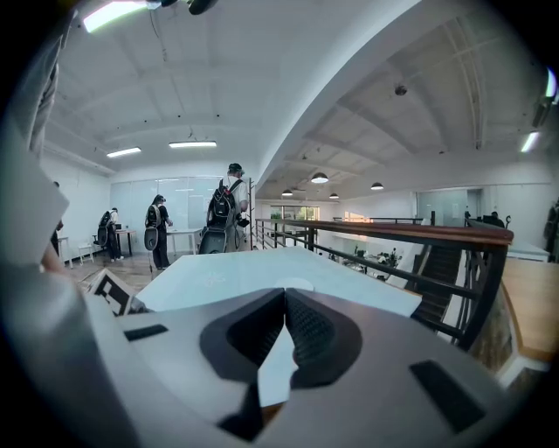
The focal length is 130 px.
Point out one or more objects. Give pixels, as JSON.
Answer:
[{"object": "railing", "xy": [411, 234]}]

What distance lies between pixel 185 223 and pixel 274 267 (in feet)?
13.728

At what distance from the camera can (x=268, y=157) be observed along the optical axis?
2.681m

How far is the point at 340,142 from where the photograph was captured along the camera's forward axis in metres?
3.884

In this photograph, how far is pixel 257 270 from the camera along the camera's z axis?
26.63 inches

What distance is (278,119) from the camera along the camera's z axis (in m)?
2.003

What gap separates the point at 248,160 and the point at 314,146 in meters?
2.320

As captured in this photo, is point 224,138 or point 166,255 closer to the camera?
point 166,255

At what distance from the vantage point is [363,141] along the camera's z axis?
11.913 feet

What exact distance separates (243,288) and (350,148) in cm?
532.1

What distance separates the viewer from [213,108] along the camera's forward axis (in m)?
2.394

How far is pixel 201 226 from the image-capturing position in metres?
3.754

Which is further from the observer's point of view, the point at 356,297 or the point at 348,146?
the point at 348,146

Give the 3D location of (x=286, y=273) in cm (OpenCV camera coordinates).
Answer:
(1.5, 26.0, 64.1)

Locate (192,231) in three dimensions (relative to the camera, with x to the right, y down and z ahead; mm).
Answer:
(-2108, 215, 2677)

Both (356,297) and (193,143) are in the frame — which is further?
(193,143)

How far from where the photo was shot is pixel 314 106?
103.7cm

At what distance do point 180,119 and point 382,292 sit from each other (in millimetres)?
4778
